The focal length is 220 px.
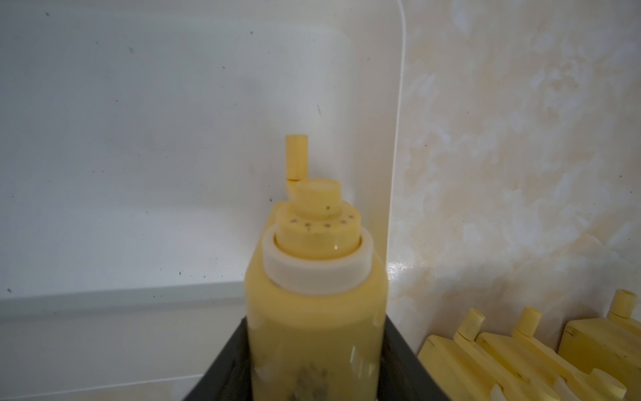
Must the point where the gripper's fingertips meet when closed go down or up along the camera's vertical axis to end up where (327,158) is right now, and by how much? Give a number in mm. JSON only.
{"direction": "up", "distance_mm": 73}

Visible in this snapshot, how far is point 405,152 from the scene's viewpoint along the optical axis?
0.505 feet

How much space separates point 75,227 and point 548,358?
12.65 inches

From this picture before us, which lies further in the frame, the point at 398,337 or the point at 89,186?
the point at 89,186

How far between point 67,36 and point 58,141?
5.1 cm

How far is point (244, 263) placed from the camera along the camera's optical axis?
0.498ft

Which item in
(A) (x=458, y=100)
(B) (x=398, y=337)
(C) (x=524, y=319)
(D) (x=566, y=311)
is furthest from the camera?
(D) (x=566, y=311)

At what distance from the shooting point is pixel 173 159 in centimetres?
13.2

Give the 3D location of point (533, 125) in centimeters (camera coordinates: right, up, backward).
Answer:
(15.7, 4.7, -16.3)

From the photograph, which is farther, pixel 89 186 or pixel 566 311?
pixel 566 311

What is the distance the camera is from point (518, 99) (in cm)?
15.7

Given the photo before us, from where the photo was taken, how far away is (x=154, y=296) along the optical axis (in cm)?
14.8

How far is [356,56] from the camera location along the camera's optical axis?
0.137 meters

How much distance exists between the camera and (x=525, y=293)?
0.637 ft

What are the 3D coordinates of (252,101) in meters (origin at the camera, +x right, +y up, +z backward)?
(-0.038, 0.052, -0.132)

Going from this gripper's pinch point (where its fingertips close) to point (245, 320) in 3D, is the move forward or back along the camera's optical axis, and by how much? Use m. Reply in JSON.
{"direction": "back", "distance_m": 0.019}

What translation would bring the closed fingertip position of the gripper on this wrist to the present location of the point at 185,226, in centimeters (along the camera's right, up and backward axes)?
(-8.3, 3.2, -4.6)

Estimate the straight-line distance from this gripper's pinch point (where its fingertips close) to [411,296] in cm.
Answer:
11.5

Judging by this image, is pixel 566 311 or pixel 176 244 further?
pixel 566 311

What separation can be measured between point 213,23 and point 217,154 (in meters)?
0.066

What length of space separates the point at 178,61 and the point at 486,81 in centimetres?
19.3

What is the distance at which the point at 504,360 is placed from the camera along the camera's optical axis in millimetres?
166

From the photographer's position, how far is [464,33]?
143mm

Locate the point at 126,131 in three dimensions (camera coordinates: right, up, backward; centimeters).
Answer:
(-10.8, 3.4, -12.6)

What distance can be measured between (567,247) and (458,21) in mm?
195

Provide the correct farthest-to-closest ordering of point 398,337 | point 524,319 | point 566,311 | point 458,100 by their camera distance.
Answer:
point 566,311, point 524,319, point 458,100, point 398,337
